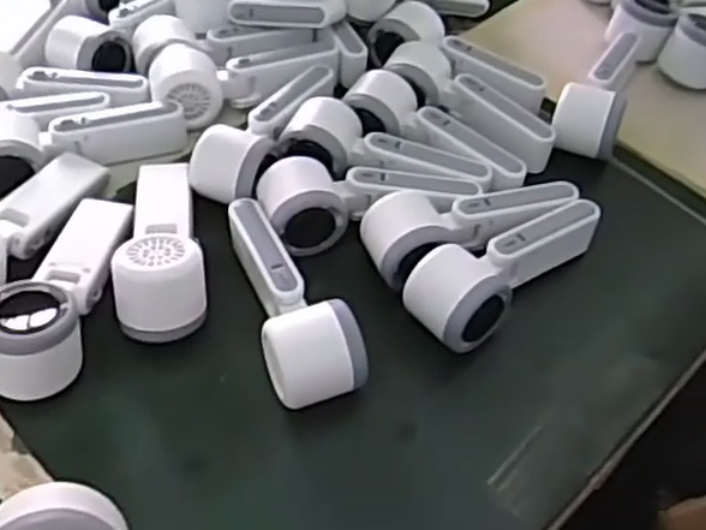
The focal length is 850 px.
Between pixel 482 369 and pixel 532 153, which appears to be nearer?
pixel 482 369

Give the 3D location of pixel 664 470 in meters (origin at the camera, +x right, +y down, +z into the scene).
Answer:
(0.452, 0.296, 1.242)

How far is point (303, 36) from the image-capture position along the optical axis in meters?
0.780

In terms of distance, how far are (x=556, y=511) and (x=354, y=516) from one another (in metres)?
0.120

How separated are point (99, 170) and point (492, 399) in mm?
342

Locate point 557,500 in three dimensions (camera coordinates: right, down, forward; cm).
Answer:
(12.4, 14.1, 52.0)

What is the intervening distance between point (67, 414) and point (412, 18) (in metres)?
0.446

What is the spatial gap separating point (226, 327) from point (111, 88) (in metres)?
0.252

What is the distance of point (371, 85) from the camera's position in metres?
0.709

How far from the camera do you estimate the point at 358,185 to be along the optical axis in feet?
2.076

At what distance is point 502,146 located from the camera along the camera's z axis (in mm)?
700

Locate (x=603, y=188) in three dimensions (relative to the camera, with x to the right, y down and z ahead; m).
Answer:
(0.215, -0.066, 0.719)

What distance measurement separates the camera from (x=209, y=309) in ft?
1.961

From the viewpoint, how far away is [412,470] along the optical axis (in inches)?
20.91

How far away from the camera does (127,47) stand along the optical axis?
743mm

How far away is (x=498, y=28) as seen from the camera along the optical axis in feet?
2.784

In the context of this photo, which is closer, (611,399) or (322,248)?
(611,399)

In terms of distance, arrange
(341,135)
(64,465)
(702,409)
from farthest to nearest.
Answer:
(702,409), (341,135), (64,465)

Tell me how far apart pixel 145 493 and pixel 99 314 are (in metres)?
0.129

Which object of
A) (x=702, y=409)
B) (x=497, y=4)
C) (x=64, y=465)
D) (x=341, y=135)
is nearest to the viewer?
(x=64, y=465)

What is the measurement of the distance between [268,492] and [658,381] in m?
0.268

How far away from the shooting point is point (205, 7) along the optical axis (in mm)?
770
